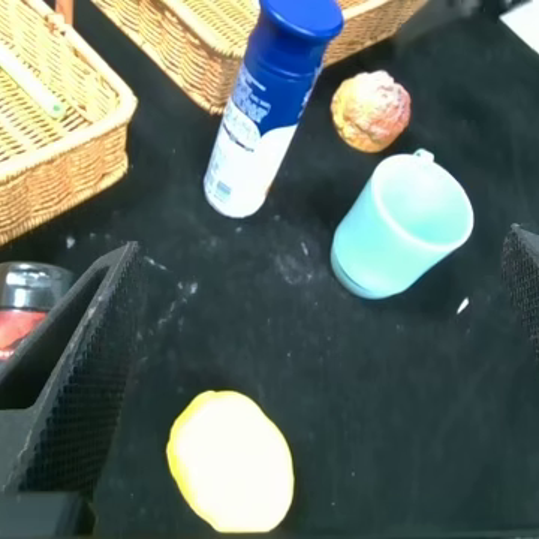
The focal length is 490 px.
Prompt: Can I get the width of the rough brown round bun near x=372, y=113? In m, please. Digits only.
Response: 0.073

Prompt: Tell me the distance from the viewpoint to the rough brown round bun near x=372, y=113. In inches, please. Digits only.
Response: 17.8

